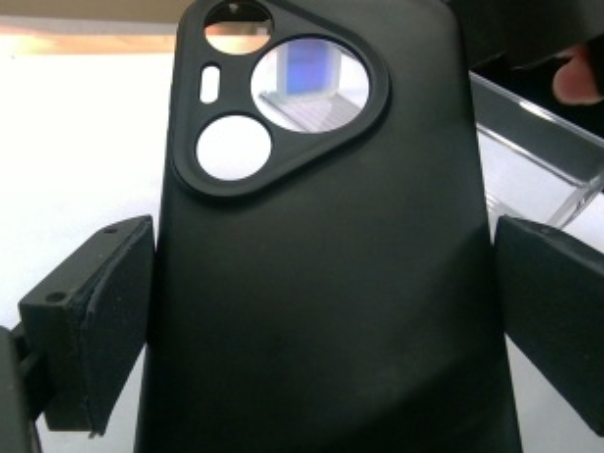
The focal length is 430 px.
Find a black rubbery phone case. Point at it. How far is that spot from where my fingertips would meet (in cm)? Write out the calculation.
Where the fingertips would meet: at (316, 243), depth ≈ 11.2 cm
Black rubbery phone case: at (326, 353), depth ≈ 7.9 cm
Ahead = object depth - fingertip depth = 7.9 - 11.2 = -3.3 cm
Right of the fingertips ≈ -0.1 cm
Down from the fingertips ≈ 2.0 cm
Straight-line distance = √(ahead² + right² + down²) = √((-3.3)² + (-0.1)² + 2.0²) = 3.9 cm
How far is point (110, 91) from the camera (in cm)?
32.0
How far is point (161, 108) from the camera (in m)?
0.319
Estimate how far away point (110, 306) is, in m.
0.070
